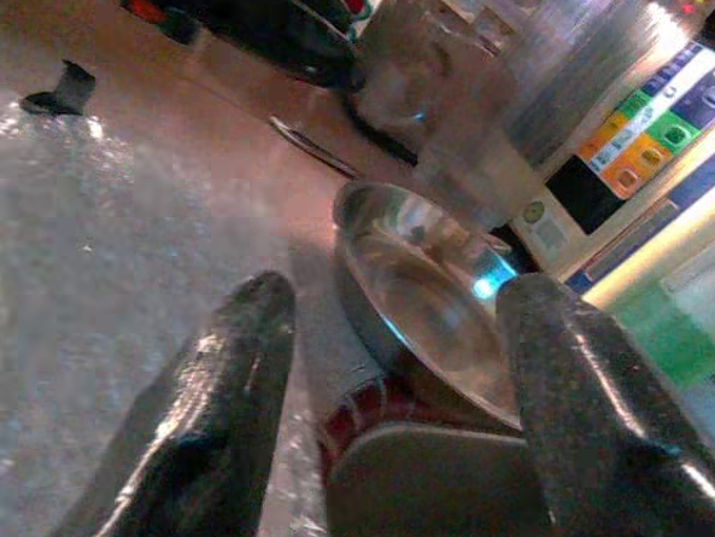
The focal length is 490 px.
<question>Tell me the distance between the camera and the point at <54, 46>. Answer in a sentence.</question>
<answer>The estimated depth of the point at <54, 46> from the camera is 24.5cm.</answer>
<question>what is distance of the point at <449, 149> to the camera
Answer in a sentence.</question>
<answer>Measured from the camera, the point at <449, 149> is 41.6cm away.</answer>
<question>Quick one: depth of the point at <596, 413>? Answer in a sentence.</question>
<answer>Seen from the camera, the point at <596, 413> lies at a depth of 6.4cm.</answer>
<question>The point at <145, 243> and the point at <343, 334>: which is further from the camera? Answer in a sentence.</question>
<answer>In this photo, of the point at <145, 243> and the point at <343, 334>, the more distant one is the point at <343, 334>.</answer>
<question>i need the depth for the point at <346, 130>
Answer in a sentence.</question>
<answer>The distance from the camera to the point at <346, 130> is 40.7cm.</answer>
